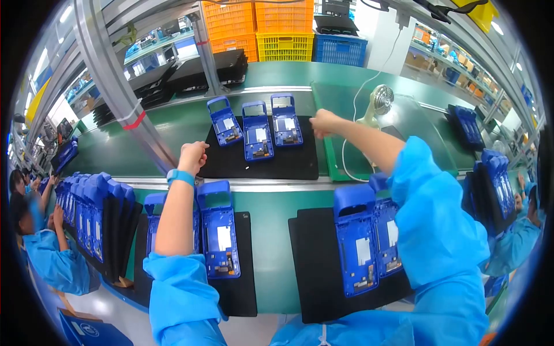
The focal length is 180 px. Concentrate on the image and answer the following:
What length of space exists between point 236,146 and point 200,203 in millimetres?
201

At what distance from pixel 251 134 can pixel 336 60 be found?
1372 mm

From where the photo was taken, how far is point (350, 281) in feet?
0.918

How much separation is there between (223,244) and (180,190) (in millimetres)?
157

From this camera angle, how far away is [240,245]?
0.357m

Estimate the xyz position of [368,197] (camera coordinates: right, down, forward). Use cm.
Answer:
(16.2, 5.1, 29.6)

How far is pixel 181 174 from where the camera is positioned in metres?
0.303

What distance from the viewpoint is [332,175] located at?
453mm

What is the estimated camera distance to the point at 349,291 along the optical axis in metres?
0.273

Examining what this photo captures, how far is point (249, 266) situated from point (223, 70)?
2.449 ft

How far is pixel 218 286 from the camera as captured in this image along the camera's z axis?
0.306 meters

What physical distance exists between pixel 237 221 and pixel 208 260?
0.379ft

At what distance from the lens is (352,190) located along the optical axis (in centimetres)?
30.6

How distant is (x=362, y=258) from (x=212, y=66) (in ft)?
2.557

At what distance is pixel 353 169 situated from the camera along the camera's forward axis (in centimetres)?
46.2

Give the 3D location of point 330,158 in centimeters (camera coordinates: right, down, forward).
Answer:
(13.9, -3.2, 48.3)

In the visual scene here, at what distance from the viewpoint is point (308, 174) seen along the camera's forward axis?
18.45 inches

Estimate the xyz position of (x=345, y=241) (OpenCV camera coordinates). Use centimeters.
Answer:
(12.5, 13.8, 30.7)
